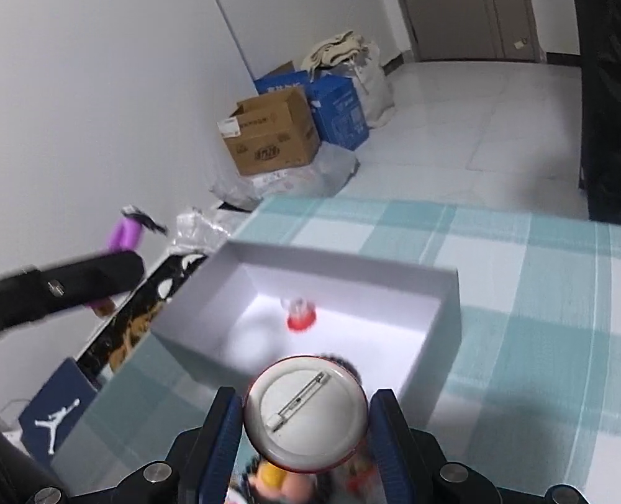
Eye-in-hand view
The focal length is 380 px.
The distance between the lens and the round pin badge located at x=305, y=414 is 113mm.
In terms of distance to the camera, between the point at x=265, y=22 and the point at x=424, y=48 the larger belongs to the point at x=424, y=48.
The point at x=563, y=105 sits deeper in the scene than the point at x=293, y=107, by 196mm.
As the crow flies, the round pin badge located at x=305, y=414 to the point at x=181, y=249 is 1140mm.
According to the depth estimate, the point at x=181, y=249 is 1174mm from the camera.
